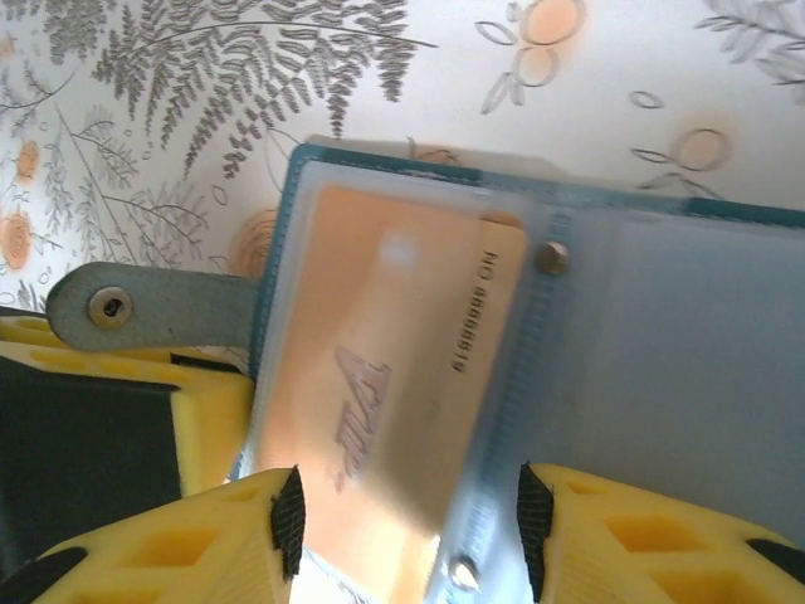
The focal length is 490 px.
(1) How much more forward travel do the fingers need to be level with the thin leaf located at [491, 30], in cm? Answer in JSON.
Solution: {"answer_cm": 6.0}
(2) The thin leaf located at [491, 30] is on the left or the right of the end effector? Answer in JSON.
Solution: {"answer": "right"}
